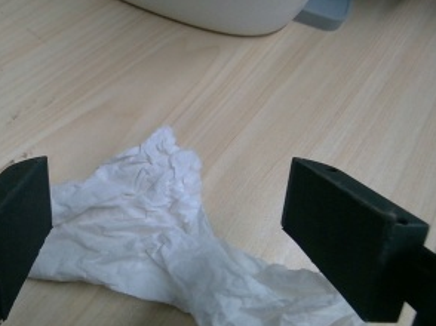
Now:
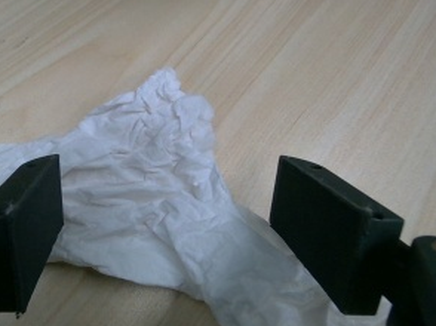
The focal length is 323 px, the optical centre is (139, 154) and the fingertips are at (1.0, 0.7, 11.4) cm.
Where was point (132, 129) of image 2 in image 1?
[137, 176]
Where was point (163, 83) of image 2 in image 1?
[162, 139]
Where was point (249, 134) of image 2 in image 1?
[231, 181]
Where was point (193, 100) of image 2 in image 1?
[185, 154]
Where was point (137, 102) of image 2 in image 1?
[141, 155]
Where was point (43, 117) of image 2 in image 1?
[66, 165]
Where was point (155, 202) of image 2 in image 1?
[154, 235]
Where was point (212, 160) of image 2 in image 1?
[199, 202]
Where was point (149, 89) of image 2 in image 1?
[150, 144]
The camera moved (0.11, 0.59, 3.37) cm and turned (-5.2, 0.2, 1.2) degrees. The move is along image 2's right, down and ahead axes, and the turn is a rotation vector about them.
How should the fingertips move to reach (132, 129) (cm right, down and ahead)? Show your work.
Same point in image 1: (137, 176)
Lens distortion: small
Without the rotation = (137, 176) rotated by (5.2, -0.2, -1.2) degrees = (136, 147)
Shift in y = 147 - 129 = 18 px
Pixels from centre = 147 - 154 = -7 px
Depth = (focal length * move down - pixels from centre * move ahead) / shift = (323 * 0.59 - (-7) * 3.37) / 18 = (190.57 - (-23.59)) / 18 = 214.16 / 18 = 11.9 cm
Right of the camera = (x - centre x) * depth / focal length = (132 - 139) * 11.9 / 323 = -0.3 cm
Down from the camera = (y - centre y) * depth / focal length = (129 - 154) * 11.9 / 323 = -0.9 cm
Offset = (right, down, depth) - fingertips = (-0.3, -0.9, 11.9) - (1.0, 0.7, 11.4) = (-1.3, -1.6, 0.5) cm
Would the fingertips close on that exact spot? maybe
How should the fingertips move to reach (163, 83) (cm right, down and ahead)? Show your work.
Same point in image 1: (162, 139)
Lens distortion: small
Without the rotation = (162, 139) rotated by (5.2, -0.2, -1.2) degrees = (160, 109)
Shift in y = 109 - 83 = 26 px
Pixels from centre = 109 - 154 = -45 px
Depth = (focal length * move down - pixels from centre * move ahead) / shift = (323 * 0.59 - (-45) * 3.37) / 26 = (190.57 - (-151.65)) / 26 = 342.22 / 26 = 13.2 cm
Right of the camera = (x - centre x) * depth / focal length = (163 - 139) * 13.2 / 323 = 1.0 cm
Down from the camera = (y - centre y) * depth / focal length = (83 - 154) * 13.2 / 323 = -2.9 cm
Offset = (right, down, depth) - fingertips = (1.0, -2.9, 13.2) - (1.0, 0.7, 11.4) = (0.0, -3.6, 1.8) cm
Would the fingertips close on that exact spot? no
